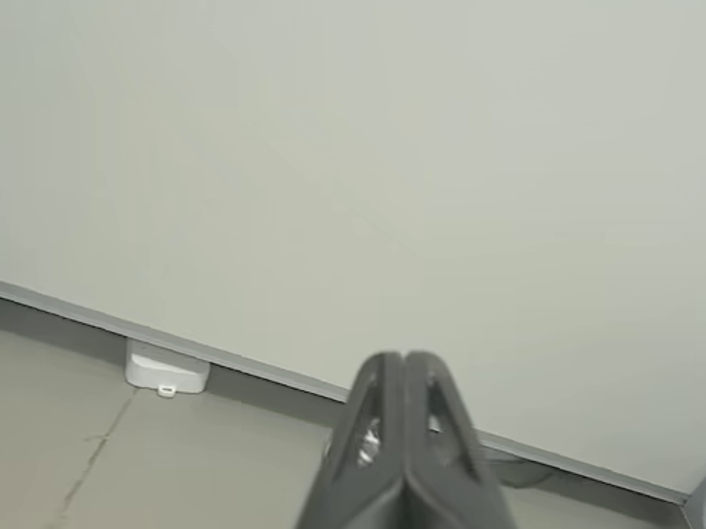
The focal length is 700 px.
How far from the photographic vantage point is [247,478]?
30.08 inches

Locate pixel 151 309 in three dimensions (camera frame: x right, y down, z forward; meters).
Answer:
(-0.223, 0.052, 0.801)

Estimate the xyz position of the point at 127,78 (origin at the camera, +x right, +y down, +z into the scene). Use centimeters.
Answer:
(-20.8, -17.2, 68.5)

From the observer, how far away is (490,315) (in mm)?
767

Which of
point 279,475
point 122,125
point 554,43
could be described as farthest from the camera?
point 279,475

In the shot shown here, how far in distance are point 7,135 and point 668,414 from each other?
2.602 ft

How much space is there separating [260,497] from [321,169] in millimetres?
356

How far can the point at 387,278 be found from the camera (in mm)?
758

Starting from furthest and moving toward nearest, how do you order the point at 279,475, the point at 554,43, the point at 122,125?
the point at 279,475 > the point at 122,125 > the point at 554,43

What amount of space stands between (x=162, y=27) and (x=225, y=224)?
19.5cm

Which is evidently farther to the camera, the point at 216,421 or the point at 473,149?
the point at 216,421

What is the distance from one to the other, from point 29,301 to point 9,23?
11.62 inches

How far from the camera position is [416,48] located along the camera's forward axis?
2.128 feet

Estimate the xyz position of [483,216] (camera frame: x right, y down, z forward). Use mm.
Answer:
(137, -50, 716)

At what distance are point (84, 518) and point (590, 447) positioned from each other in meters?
0.584

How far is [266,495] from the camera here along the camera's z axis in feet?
2.460

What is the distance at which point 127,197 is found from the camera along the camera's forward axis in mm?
740

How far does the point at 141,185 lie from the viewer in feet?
2.405

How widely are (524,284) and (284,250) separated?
261 millimetres

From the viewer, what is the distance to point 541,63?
2.110 ft

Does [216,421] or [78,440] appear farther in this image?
[216,421]

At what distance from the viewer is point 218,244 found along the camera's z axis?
0.755 m

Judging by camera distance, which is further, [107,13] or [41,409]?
[41,409]
